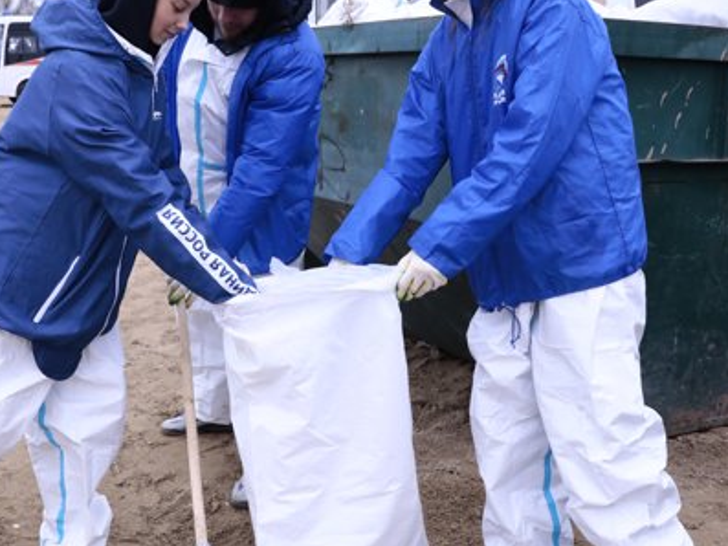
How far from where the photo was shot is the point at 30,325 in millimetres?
2430

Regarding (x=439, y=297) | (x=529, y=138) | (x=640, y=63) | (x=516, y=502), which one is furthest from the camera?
(x=439, y=297)

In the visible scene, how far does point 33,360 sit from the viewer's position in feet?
8.30

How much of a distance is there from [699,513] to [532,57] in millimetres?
1790

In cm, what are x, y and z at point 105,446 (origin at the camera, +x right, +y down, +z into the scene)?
(-69, 46, 272)

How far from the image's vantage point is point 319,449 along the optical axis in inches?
95.8

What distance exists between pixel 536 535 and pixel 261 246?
3.82 feet

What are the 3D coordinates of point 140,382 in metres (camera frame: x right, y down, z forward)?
(-0.99, 0.48, 4.57)

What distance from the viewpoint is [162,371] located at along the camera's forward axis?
470cm

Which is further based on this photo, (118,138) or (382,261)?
(382,261)

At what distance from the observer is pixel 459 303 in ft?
12.6

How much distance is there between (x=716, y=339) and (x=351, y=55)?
1657mm

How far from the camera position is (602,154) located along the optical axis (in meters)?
2.40

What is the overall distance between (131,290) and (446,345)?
8.74ft

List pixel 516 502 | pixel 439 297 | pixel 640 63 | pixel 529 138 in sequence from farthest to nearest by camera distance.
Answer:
pixel 439 297, pixel 640 63, pixel 516 502, pixel 529 138

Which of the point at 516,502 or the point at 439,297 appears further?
the point at 439,297

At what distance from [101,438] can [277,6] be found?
1309 millimetres

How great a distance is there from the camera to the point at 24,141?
7.86 feet

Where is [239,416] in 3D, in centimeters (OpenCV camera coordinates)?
(-30, 34, 247)

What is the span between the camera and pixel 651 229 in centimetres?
350

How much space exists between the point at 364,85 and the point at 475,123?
143 cm

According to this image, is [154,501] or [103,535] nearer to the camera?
[103,535]

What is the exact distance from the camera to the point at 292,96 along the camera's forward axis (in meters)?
3.02
